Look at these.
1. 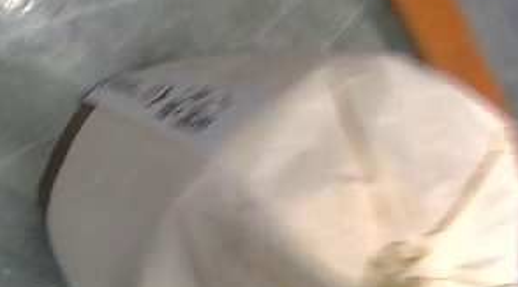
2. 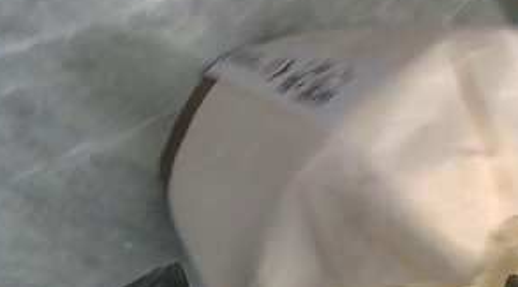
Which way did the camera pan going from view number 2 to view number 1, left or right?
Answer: right
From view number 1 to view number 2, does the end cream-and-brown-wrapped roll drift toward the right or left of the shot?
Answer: right
